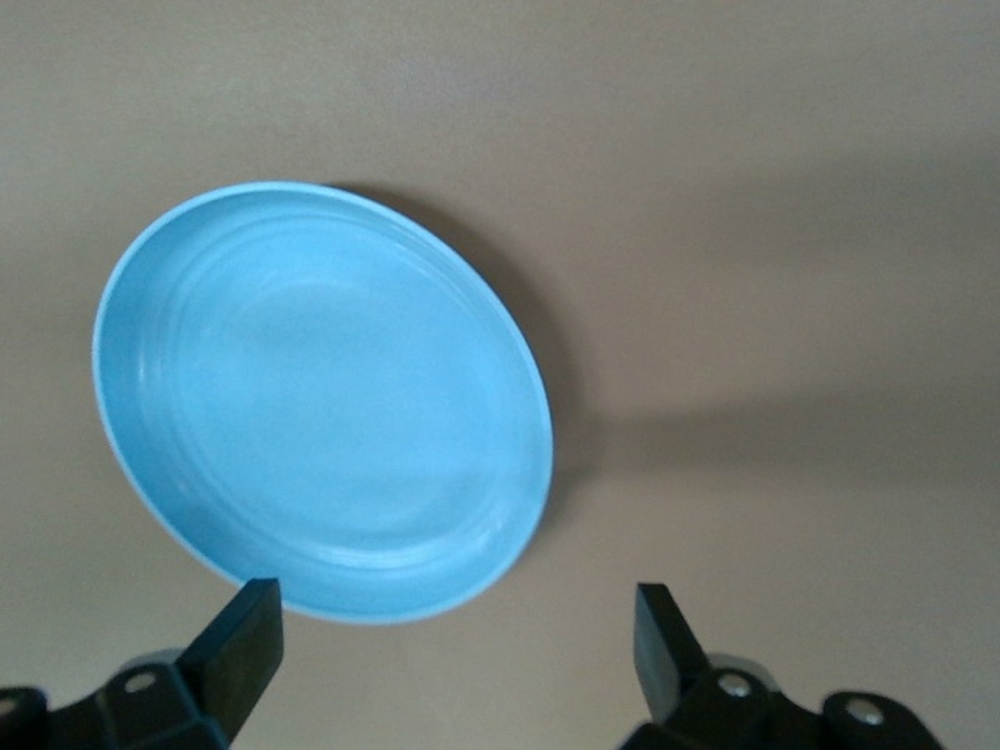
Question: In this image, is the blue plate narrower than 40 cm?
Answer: Yep.

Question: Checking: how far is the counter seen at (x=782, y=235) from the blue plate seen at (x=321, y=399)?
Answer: Approx. 20.0 cm.

